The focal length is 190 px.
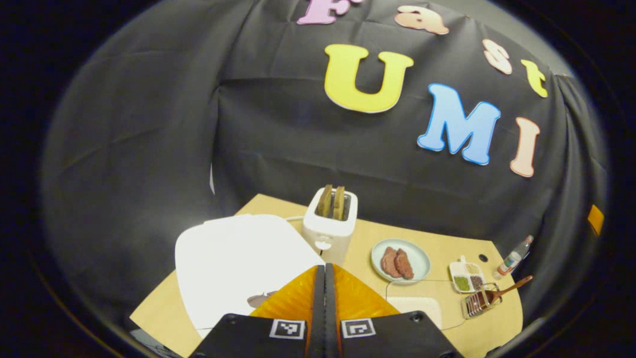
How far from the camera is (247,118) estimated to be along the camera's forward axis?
0.798m

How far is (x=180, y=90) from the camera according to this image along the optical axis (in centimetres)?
56.1

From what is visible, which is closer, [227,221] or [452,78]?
[227,221]

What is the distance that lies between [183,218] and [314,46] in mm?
1093

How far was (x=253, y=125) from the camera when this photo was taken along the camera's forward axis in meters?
0.804

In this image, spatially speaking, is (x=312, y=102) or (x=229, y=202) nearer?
(x=312, y=102)

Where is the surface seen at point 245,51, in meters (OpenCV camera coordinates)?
(-0.359, -0.711, 0.680)

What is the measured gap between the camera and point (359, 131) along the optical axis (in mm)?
726

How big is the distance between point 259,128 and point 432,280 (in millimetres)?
965

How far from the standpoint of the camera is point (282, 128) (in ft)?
2.587

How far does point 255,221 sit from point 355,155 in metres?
0.521

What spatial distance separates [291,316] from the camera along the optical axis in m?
0.070

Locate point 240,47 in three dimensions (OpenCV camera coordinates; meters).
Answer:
(-0.387, -0.746, 0.674)

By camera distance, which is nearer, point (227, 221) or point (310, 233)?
point (227, 221)

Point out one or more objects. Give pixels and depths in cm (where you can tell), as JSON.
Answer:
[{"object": "white toaster", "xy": [330, 223], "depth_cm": 48.3}, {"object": "white board", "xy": [416, 307], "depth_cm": 34.9}, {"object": "clear chopstick holder", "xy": [477, 303]}, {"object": "white rice cooker", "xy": [237, 261]}, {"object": "wooden table", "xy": [273, 205], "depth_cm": 83.0}, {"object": "small bottle", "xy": [513, 258]}]

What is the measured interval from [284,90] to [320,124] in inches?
9.36

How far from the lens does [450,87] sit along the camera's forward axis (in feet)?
1.817

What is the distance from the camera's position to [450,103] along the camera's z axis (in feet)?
1.891
